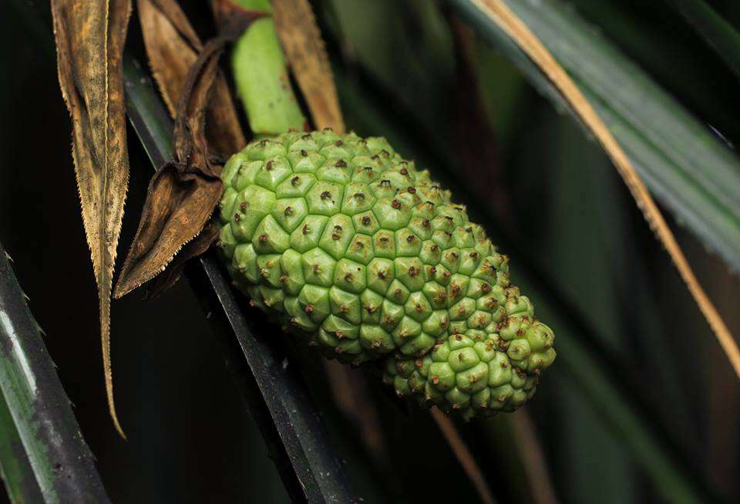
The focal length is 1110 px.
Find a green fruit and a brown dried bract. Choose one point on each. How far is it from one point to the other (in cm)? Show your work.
Green fruit: pixel (379, 268), depth: about 28.3 cm
Brown dried bract: pixel (181, 175), depth: about 29.5 cm
Offset in the image plane: about 5.8 cm
Depth offset = 29.5 - 28.3 = 1.2 cm
Straight-line distance = sqrt(offset in the image plane^2 + depth offset^2) = sqrt(5.8^2 + 1.2^2) = 5.9 cm
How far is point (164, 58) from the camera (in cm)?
32.4
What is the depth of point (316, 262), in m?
0.285
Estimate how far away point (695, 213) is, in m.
0.327
